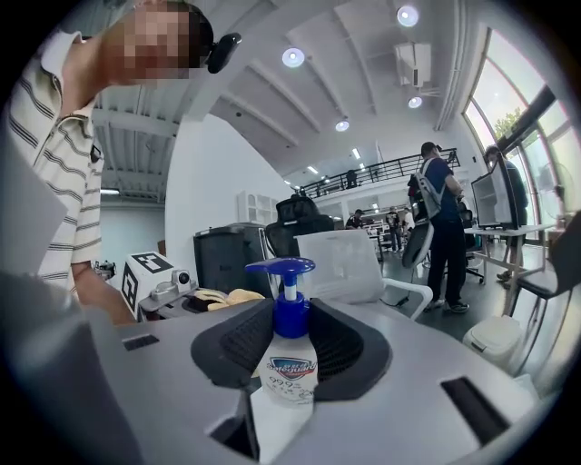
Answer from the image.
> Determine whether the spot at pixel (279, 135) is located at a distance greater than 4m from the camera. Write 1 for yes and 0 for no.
1
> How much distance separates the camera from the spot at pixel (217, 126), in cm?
223.3
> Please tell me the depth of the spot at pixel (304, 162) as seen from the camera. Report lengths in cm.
611.0
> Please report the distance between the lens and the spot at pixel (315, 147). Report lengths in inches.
220.2
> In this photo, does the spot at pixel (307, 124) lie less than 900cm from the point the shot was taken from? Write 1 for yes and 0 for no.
1
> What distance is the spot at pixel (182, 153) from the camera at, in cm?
105.3
